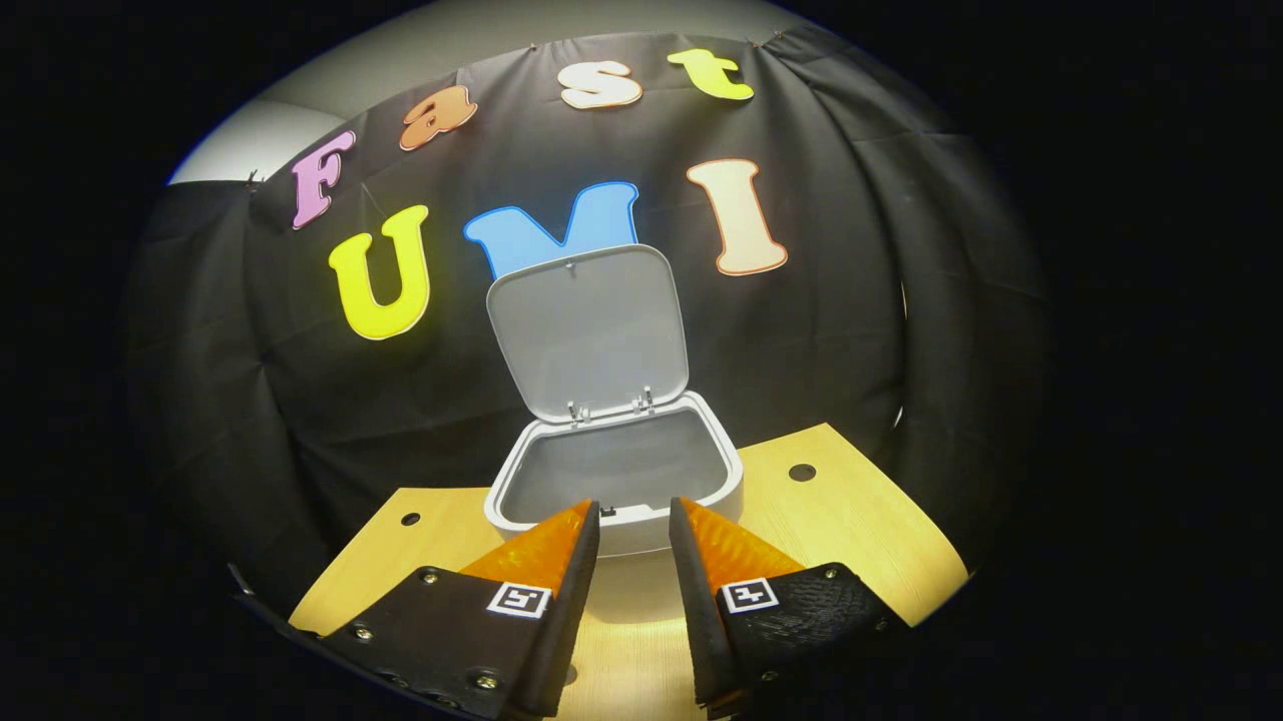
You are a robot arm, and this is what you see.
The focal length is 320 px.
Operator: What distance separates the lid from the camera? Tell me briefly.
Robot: Estimated at 31.8 centimetres.
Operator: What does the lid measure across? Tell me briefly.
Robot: Something like 19.6 centimetres.
